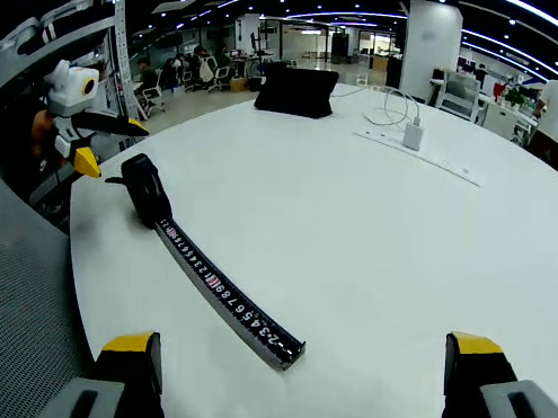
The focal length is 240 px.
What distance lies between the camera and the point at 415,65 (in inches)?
165.43

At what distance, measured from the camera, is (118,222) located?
1.009 ft

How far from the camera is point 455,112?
203.4cm

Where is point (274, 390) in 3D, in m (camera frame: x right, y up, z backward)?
(-0.006, -0.133, -0.139)

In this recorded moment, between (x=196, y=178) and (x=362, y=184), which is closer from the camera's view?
(x=362, y=184)

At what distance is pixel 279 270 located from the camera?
0.23 m

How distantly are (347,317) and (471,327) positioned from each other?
12.8 cm

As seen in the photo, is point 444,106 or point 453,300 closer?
point 453,300

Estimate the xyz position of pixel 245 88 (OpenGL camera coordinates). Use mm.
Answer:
(-727, 2504, -4490)

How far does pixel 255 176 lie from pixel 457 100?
113.66 inches

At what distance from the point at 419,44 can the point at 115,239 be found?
6.32 meters

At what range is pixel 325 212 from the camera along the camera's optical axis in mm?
293

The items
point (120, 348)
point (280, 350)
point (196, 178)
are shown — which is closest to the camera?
point (120, 348)

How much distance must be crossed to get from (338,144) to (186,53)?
632.8 cm

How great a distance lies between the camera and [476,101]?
5.881 ft

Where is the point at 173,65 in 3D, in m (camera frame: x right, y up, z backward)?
(-2.576, 3.454, -4.589)

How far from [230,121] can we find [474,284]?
63.4cm

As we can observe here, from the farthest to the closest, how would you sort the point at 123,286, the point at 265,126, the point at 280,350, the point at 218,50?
the point at 218,50
the point at 265,126
the point at 123,286
the point at 280,350

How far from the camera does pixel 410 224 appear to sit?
266 millimetres

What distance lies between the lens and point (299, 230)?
27.0 cm

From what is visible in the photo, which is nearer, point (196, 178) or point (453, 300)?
point (453, 300)

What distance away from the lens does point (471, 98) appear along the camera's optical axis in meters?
1.82

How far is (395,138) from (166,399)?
587 millimetres
